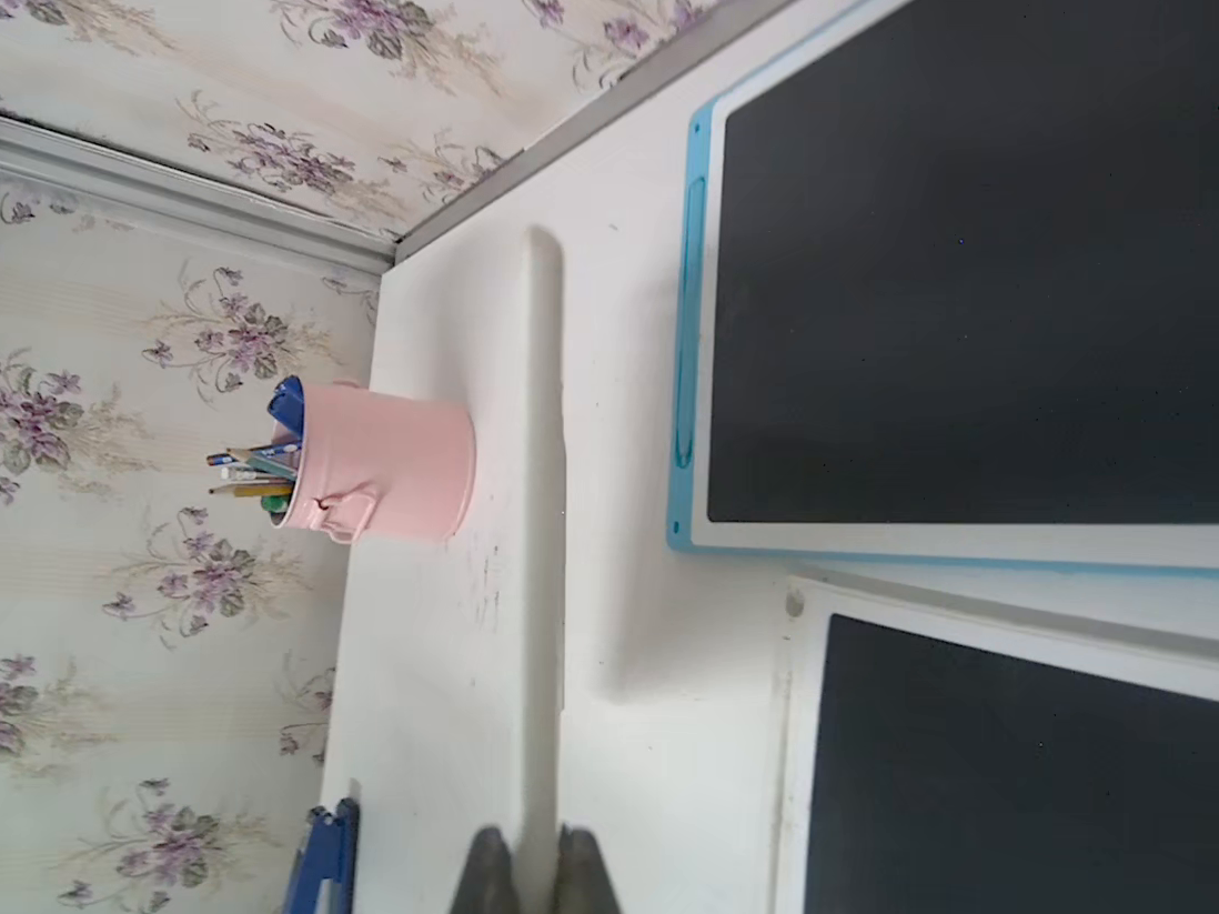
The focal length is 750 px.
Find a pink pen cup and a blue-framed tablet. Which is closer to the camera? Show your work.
Pink pen cup: at (390, 451), depth: about 47.0 cm
Blue-framed tablet: at (1137, 219), depth: about 18.9 cm
Compare the depths: 18.9 < 47.0
Closer to the camera: blue-framed tablet
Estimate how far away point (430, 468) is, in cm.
48.4
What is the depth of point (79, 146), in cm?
62.2
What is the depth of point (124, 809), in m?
0.669
